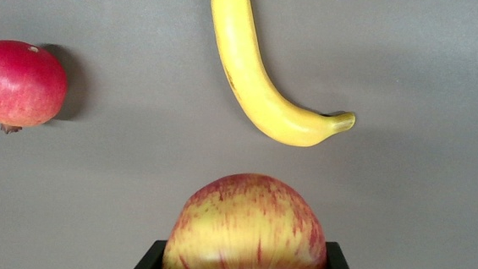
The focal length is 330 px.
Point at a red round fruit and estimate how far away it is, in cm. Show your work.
Pixel: (28, 85)
Edge pixels: (30, 44), (30, 126)
Apparent span = 126 − 44 = 82 px
Physical span ≈ 7.5 cm
Depth = focal length × physical span / apparent span = 330 × 7.5 / 82 = 30.2 cm
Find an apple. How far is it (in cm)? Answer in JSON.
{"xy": [243, 255], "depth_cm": 12.1}
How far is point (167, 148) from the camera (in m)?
0.36
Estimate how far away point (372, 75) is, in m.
0.33
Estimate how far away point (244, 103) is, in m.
0.31
